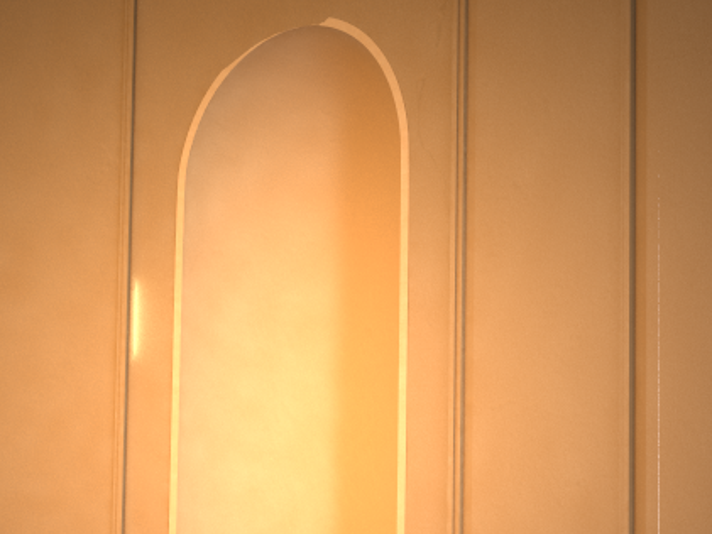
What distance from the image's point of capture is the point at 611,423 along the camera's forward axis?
402 cm

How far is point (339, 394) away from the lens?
211 inches

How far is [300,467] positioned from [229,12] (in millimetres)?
1610

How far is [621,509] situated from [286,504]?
1.70 meters

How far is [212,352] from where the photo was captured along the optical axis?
532 centimetres

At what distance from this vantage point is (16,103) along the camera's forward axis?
5630 mm

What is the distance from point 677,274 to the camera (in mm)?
3889

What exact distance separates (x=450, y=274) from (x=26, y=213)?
179cm

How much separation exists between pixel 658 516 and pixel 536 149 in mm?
1158

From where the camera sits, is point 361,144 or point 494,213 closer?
point 494,213

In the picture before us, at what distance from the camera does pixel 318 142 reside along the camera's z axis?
5516 mm

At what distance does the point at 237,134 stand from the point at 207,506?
1.33 m

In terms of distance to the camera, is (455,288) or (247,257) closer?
(455,288)

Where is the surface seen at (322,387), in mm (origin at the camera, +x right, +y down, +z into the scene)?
(-122, 434, 5391)

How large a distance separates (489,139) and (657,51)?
654 millimetres

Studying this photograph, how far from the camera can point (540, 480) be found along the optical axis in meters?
4.21

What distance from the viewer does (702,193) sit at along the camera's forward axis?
385 cm

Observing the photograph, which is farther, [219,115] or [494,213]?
[219,115]

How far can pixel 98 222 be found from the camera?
544 centimetres

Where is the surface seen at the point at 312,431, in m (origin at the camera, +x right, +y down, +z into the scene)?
(-0.16, 0.59, 5.37)

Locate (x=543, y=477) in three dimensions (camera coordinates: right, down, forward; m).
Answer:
(0.53, 0.59, 4.20)
